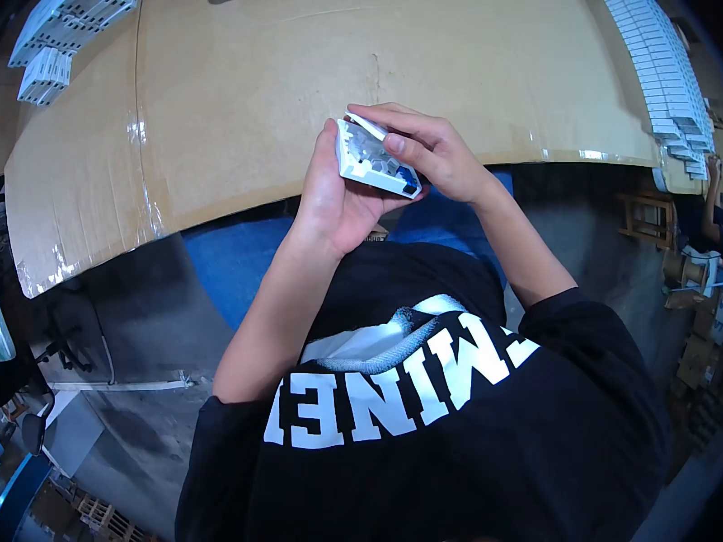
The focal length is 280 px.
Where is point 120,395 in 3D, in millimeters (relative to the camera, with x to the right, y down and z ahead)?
(-1571, 812, 1166)

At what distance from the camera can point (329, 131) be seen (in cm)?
25.9

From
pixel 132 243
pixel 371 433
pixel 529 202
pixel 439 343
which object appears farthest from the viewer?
pixel 529 202

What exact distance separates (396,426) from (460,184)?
0.792ft

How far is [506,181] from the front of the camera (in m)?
0.439

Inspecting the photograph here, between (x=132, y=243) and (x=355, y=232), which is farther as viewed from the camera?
(x=132, y=243)

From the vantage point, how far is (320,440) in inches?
8.89

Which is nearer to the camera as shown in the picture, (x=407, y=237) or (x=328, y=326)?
(x=328, y=326)

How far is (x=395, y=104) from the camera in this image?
0.262 m

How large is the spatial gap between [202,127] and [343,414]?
15.63 inches

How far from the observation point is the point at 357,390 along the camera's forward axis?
268 mm

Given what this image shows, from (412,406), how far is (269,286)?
188 millimetres

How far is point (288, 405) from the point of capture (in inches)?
9.96

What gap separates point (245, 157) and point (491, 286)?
15.64 inches

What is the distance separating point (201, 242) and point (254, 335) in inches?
8.59

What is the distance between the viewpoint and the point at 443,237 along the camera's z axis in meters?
0.402

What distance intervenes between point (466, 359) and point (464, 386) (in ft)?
0.091

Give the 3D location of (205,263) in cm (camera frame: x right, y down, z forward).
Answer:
(-24.7, -1.4, 39.6)

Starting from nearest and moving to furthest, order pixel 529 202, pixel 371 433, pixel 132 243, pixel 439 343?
pixel 371 433 → pixel 439 343 → pixel 132 243 → pixel 529 202

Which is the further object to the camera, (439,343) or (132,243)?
(132,243)

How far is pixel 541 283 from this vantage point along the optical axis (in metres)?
0.300

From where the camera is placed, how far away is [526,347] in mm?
233

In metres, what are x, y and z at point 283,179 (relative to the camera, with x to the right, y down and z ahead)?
(-0.099, -0.118, 0.334)
